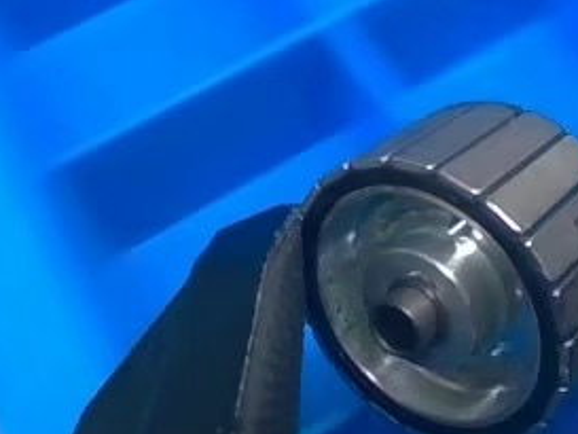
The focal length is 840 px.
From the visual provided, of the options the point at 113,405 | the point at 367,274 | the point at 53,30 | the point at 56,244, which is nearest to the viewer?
the point at 113,405

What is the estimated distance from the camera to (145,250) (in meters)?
0.150

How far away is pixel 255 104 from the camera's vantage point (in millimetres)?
137

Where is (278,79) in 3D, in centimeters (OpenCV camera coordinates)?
(-0.1, -2.2, 13.5)

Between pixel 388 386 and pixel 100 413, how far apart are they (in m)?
0.038

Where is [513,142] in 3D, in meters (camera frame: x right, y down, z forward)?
(0.024, -0.008, 0.085)

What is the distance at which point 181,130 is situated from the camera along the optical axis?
133 millimetres

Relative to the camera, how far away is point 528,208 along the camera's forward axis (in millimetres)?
79

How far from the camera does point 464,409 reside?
88 mm

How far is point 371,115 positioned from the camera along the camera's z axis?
0.442ft

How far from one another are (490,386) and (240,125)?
0.223 feet

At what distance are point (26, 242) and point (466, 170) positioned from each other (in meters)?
0.061

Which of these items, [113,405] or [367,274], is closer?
[113,405]

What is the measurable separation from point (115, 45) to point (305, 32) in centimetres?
5.6

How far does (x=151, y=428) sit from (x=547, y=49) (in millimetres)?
122

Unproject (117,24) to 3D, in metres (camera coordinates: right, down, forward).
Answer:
(-0.035, -0.040, 0.173)

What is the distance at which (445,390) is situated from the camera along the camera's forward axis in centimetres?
9.0

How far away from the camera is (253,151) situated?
0.478 ft

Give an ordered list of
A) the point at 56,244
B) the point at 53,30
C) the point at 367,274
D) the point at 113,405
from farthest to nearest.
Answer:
the point at 53,30, the point at 56,244, the point at 367,274, the point at 113,405

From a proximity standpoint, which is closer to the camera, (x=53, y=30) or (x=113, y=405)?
(x=113, y=405)

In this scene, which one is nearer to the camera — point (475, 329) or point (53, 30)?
point (475, 329)

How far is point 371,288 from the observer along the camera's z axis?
3.52 inches
